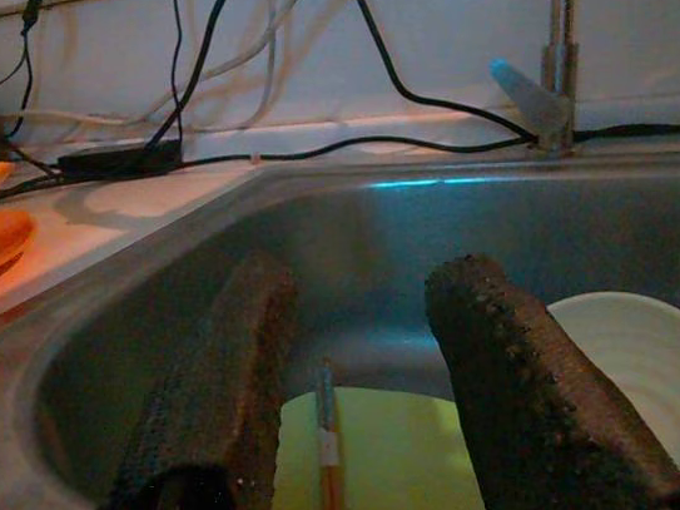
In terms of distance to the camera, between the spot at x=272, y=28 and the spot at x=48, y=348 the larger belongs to the spot at x=272, y=28.
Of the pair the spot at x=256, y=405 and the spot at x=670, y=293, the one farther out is the spot at x=670, y=293.
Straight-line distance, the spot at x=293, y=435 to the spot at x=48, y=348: 21.1 cm.
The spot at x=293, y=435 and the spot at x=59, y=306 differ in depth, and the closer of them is the spot at x=59, y=306.
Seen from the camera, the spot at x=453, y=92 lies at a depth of 49.4 cm.
